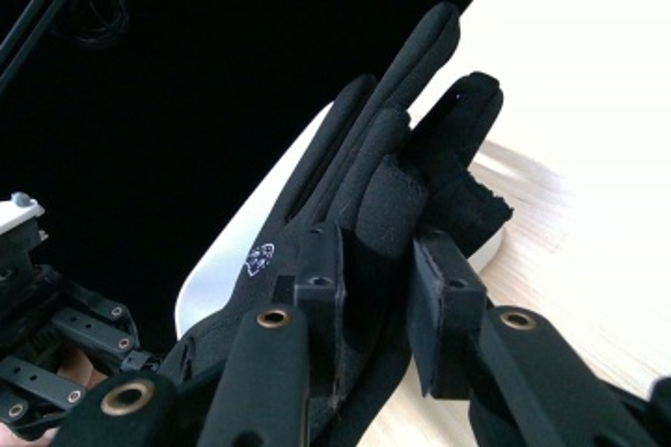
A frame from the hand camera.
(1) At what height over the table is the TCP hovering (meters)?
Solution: 0.205 m
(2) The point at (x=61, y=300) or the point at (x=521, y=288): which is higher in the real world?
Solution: The point at (x=61, y=300)
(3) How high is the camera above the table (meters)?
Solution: 0.283 m
